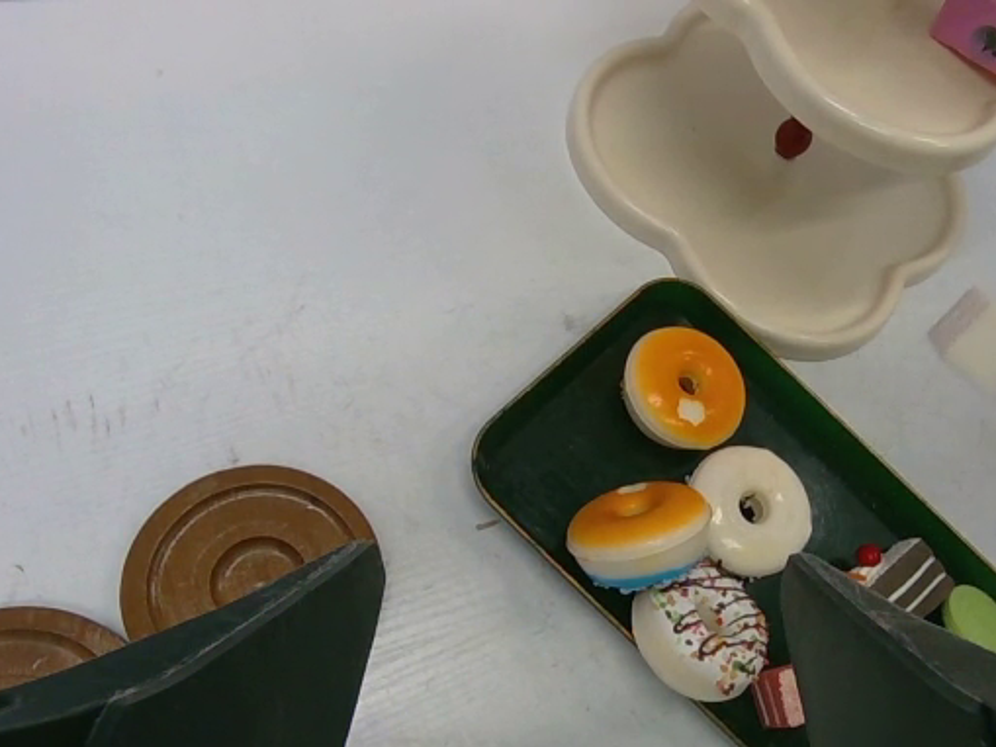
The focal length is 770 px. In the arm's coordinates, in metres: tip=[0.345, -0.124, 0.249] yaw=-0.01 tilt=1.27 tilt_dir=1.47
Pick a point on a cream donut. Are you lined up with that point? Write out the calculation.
Cream donut: at (701, 634)
Where the gripper would land if lowered straight down: (457, 688)
Gap right in the image ~ 0.101 m
Gap up in the image ~ 0.022 m
Image right, in the arm's axes = (cos(yaw), sin(yaw)) = (cos(-0.01), sin(-0.01)) = (1.000, -0.010)
Image up, in the arm's axes = (-sin(yaw), cos(yaw)) = (0.010, 1.000)
Move = gap right * image right + gap up * image up = 0.101 * (1.000, -0.010) + 0.022 * (0.010, 1.000) = (0.101, 0.021) m
Goal = tip + move = (0.345, -0.124) + (0.101, 0.021) = (0.446, -0.103) m
Distance to move = sqrt(0.101**2 + 0.021**2) = 0.103 m
Lined up (within 0.02 m)? 0.103 >= 0.02, so no
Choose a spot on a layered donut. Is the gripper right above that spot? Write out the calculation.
Layered donut: at (636, 536)
Where the gripper would land if lowered straight down: (457, 688)
Gap right in the image ~ 0.068 m
Gap up in the image ~ 0.063 m
Image right, in the arm's axes = (cos(yaw), sin(yaw)) = (cos(-0.01), sin(-0.01)) = (1.000, -0.010)
Image up, in the arm's axes = (-sin(yaw), cos(yaw)) = (0.010, 1.000)
Move = gap right * image right + gap up * image up = 0.068 * (1.000, -0.010) + 0.063 * (0.010, 1.000) = (0.069, 0.062) m
Goal = tip + move = (0.345, -0.124) + (0.069, 0.062) = (0.414, -0.062) m
Distance to move = sqrt(0.069**2 + 0.062**2) = 0.093 m
Lined up (within 0.02 m)? 0.093 >= 0.02, so no
